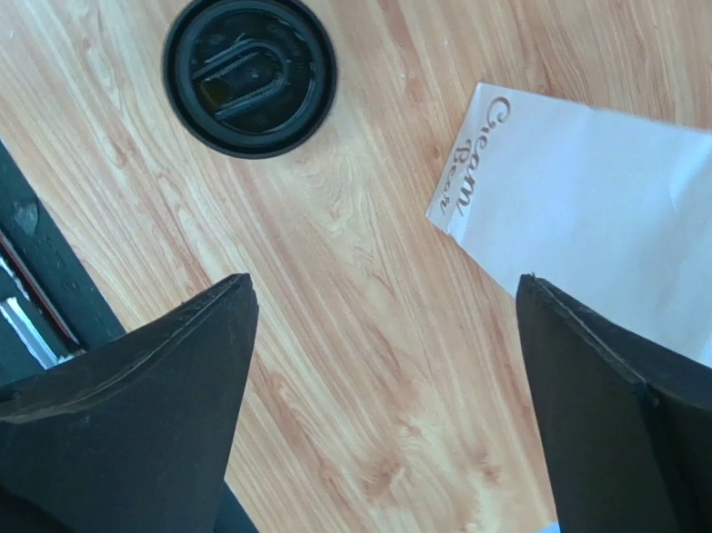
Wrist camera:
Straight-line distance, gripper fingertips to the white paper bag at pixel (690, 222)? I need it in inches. 5.7 in
